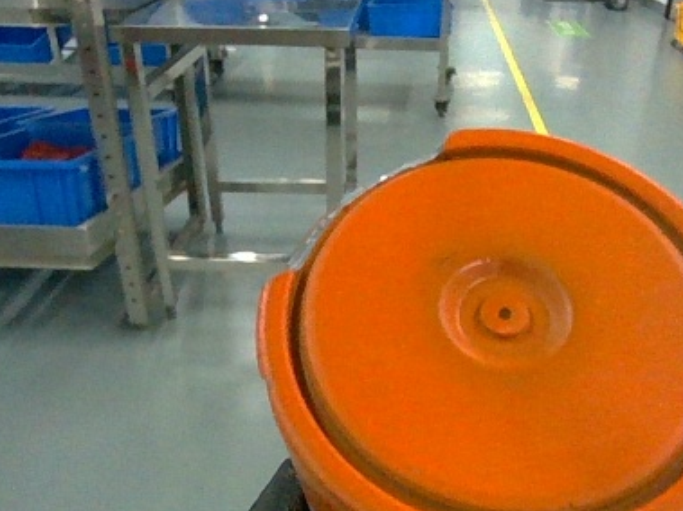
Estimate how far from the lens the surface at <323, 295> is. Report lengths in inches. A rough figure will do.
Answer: Approximately 3 in.
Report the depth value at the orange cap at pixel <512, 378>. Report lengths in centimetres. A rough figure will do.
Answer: Approximately 6 cm.
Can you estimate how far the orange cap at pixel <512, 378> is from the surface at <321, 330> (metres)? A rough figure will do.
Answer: Approximately 0.02 m.
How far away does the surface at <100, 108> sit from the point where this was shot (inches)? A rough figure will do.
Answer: Approximately 67 in.
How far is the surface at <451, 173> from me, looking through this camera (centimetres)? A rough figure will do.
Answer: Approximately 7 cm.
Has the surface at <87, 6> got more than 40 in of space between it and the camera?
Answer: Yep.
